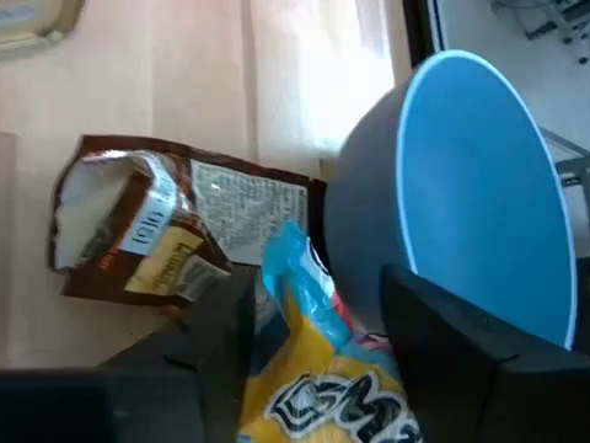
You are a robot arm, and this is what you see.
- Determine the lateral and vertical displacement of the end effector required to align it with the torn brown packet at pixel <143, 240> in the end effector's frame.
[a] 5.3 cm left, 0.9 cm up
[b] 5.3 cm right, 0.9 cm up
- a
- How far is it, along the gripper's heading, from the fingertips to the torn brown packet at pixel <143, 240>?
- 1.2 cm
